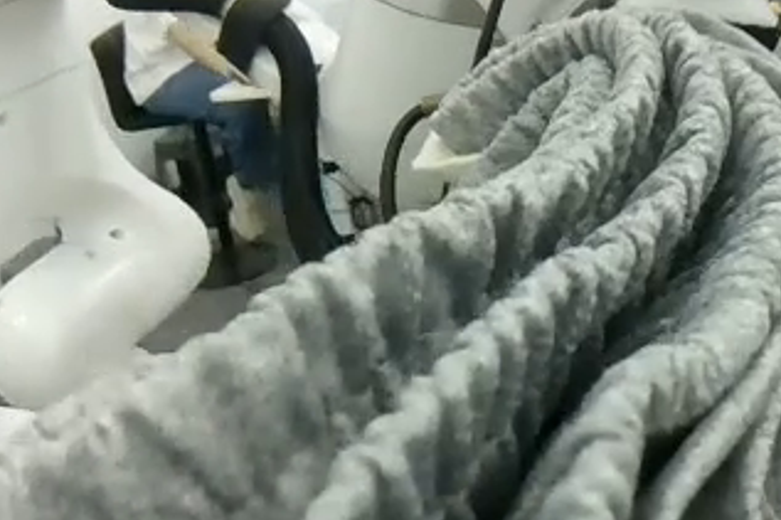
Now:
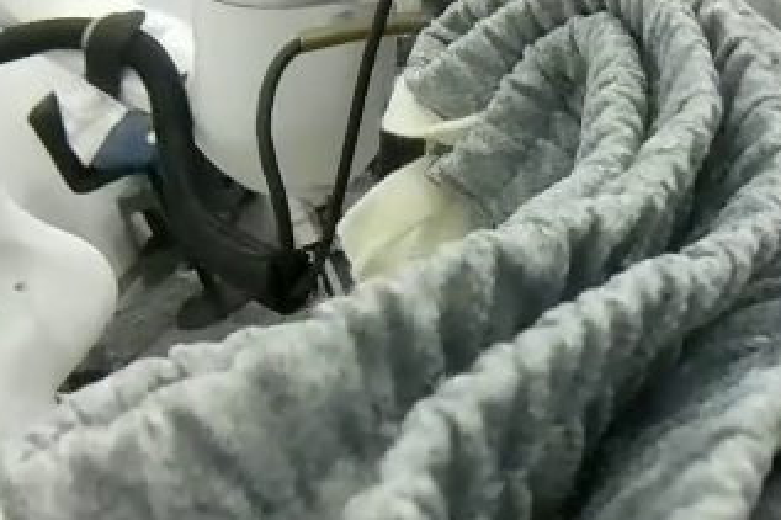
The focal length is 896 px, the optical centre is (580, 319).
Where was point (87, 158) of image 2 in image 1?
[140, 99]
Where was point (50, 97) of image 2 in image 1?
[116, 30]
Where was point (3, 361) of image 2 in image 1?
[91, 306]
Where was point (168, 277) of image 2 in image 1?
hidden
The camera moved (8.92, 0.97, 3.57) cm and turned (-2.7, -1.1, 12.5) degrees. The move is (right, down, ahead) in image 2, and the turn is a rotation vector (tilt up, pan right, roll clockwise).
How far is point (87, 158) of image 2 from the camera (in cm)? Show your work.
In image 1: (140, 99)
Lens distortion: too large to triangulate
Depth: about 269.9 cm
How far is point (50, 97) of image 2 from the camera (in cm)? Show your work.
In image 1: (116, 30)
Lens distortion: too large to triangulate
Depth: about 266.1 cm
